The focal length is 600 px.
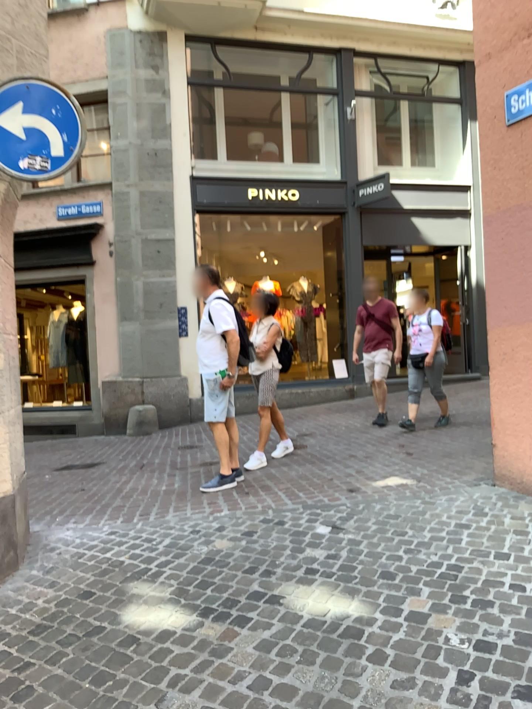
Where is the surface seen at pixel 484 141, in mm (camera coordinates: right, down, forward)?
(1420, -1377, 3879)

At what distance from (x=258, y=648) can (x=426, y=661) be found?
0.66 metres

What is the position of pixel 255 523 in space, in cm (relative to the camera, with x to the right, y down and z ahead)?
(-8, 106, 370)

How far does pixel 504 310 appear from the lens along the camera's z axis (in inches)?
153

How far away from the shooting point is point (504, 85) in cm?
378

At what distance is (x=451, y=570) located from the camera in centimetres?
285

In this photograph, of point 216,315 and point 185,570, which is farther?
point 216,315

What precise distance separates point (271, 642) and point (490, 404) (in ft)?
7.78

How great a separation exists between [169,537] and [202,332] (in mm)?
1726

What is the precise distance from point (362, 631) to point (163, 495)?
235 centimetres

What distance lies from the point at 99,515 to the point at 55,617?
1.39m

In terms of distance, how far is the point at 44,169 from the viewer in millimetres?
3252

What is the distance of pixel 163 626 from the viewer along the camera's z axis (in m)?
2.63

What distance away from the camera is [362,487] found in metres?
4.24

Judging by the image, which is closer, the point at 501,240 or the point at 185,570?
the point at 185,570

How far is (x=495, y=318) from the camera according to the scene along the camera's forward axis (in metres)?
3.93

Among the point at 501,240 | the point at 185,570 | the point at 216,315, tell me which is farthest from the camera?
the point at 216,315

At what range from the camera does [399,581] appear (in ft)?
9.16

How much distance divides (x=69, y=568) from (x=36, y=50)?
125 inches

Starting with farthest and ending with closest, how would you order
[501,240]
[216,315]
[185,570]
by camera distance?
[216,315] > [501,240] > [185,570]

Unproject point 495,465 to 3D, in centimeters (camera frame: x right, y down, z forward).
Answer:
(155, 77, 404)

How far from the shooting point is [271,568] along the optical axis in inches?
120
